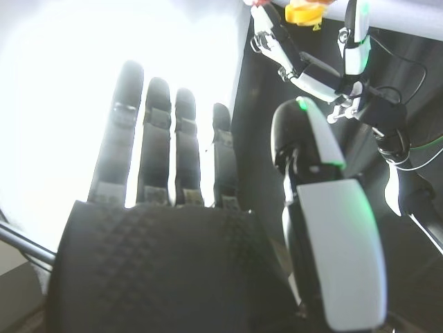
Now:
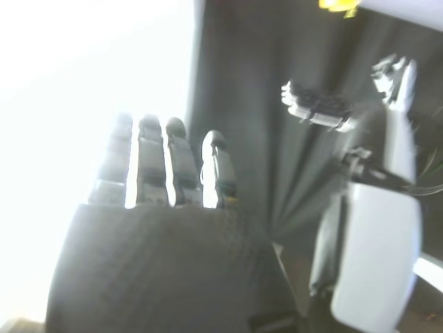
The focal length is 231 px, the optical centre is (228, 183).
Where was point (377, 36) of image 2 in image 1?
[401, 64]
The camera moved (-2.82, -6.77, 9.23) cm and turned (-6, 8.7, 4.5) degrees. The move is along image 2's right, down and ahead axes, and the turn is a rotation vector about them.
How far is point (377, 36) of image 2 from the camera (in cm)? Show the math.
In image 1: (401, 64)
Lens distortion: too large to triangulate
Depth ~ 66.6 cm
